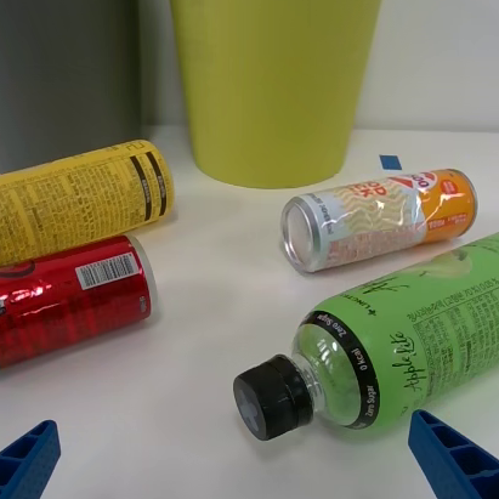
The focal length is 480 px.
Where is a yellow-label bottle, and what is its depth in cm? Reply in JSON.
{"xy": [56, 207], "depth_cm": 32.2}
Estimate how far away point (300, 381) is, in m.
0.198
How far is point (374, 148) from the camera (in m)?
0.523
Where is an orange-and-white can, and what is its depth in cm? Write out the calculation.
Position in the image: (378, 217)
Edge pixels: (281, 240), (475, 193)
Span in pixels = √((475 − 281)² + (240 − 193)²) = 200 px
Real span ≈ 14.1 cm
Distance = focal length × real span / span in pixels = 480 × 14.1 / 200 = 33.8 cm
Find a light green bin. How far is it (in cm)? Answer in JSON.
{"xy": [277, 35], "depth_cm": 35.3}
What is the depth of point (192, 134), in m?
0.462
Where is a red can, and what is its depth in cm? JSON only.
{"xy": [47, 302], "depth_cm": 24.4}
